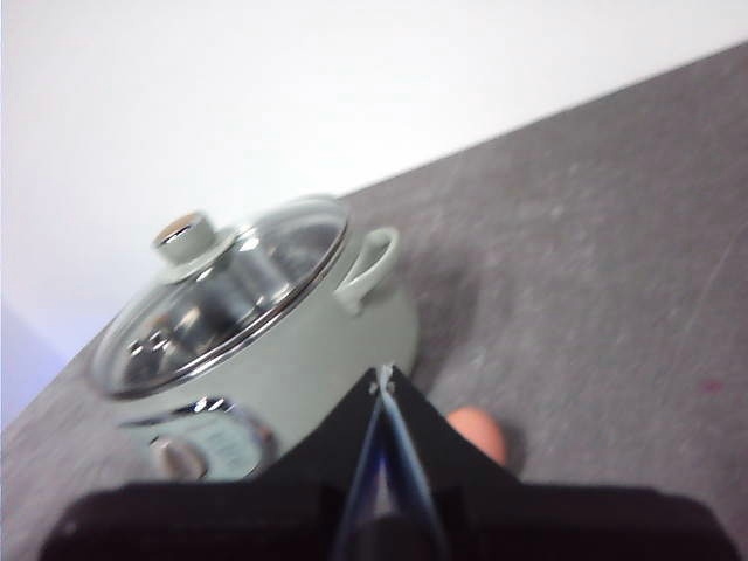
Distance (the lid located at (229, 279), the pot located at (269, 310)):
107mm
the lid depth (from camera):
420mm
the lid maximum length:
215mm
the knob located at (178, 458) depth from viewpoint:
342mm
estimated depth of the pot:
329mm
